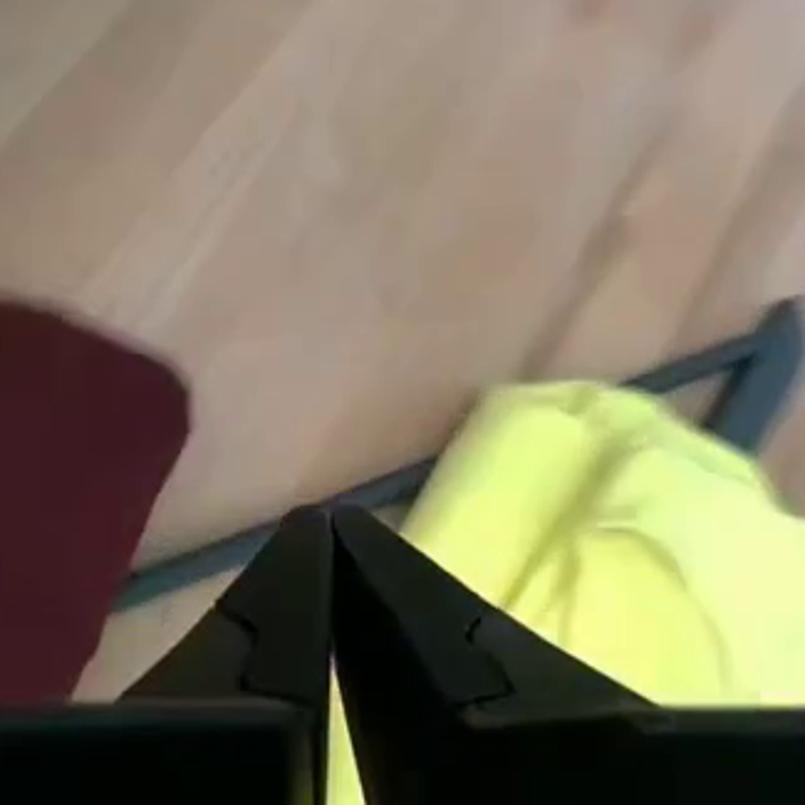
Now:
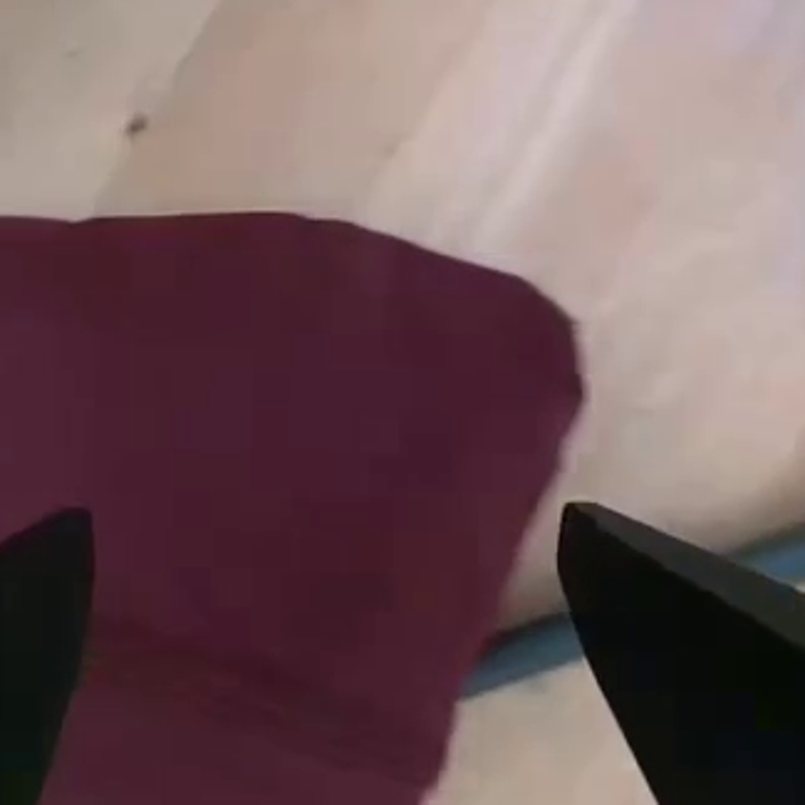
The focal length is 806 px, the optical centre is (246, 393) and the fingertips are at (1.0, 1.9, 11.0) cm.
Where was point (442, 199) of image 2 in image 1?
[117, 304]
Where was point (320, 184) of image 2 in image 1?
[41, 284]
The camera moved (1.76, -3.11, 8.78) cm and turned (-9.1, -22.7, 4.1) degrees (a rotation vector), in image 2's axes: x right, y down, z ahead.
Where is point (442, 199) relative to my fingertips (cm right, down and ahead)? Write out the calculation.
Same point in image 1: (117, 304)
Lens distortion: small
Without the rotation = (117, 304) rotated by (9.1, 22.7, -4.1) degrees = (431, 165)
Parallax in y = 165 - 199 = -34 px
Pixels from centre = 165 - 393 = -228 px
Depth = (focal length * move down - pixels from centre * move ahead) / parallax = (806 * (-3.11) - (-228) * 8.78) / (-34) = (-2506.66 - (-2001.84)) / (-34) = -504.82 / (-34) = 14.8 cm
Right of the camera = (x - centre x) * depth / focal length = (442 - 246) * 14.8 / 806 = 3.6 cm
Down from the camera = (y - centre y) * depth / focal length = (199 - 393) * 14.8 / 806 = -3.6 cm
Offset = (right, down, depth) - fingertips = (3.6, -3.6, 14.8) - (1.0, 1.9, 11.0) = (2.6, -5.5, 3.8) cm
Between the fingers? no
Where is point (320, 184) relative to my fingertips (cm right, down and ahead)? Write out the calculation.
Same point in image 1: (41, 284)
Lens distortion: small
Without the rotation = (41, 284) rotated by (9.1, 22.7, -4.1) degrees = (352, 156)
Parallax in x = 352 - 320 = 32 px
Pixels from centre = 352 - 246 = 106 px
Depth = (focal length * move right - pixels from centre * move ahead) / parallax = (806 * 1.76 - 106 * 8.78) / 32 = (1418.56 - 930.68) / 32 = 487.88 / 32 = 15.2 cm
Right of the camera = (x - centre x) * depth / focal length = (320 - 246) * 15.2 / 806 = 1.4 cm
Down from the camera = (y - centre y) * depth / focal length = (184 - 393) * 15.2 / 806 = -3.9 cm
Offset = (right, down, depth) - fingertips = (1.4, -3.9, 15.2) - (1.0, 1.9, 11.0) = (0.4, -5.8, 4.2) cm
Between the fingers? no
